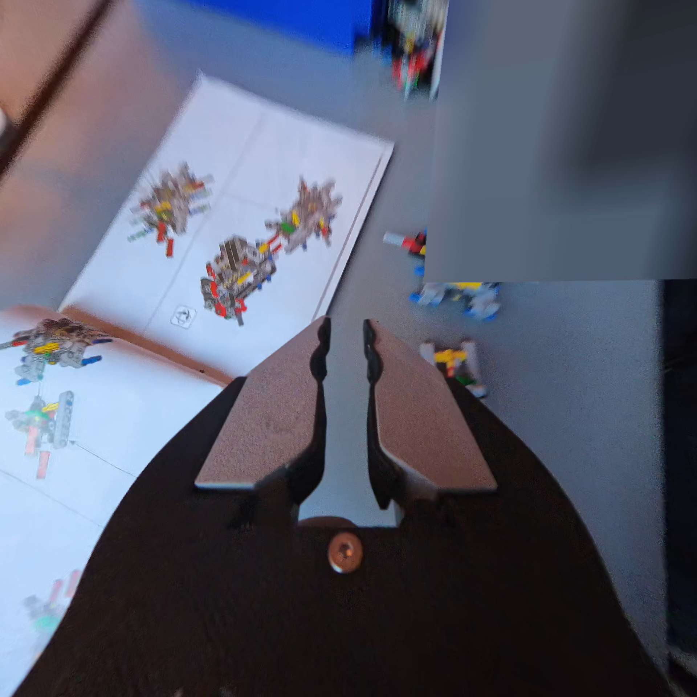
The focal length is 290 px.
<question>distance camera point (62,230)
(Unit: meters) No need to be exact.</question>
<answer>0.24 m</answer>
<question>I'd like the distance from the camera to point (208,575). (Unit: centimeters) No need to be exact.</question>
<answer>5 cm</answer>
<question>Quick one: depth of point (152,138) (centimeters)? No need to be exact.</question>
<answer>27 cm</answer>
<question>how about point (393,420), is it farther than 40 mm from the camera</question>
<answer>yes</answer>
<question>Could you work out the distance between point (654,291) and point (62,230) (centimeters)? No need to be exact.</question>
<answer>51 cm</answer>
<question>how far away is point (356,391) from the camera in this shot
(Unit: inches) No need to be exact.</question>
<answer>9 in</answer>
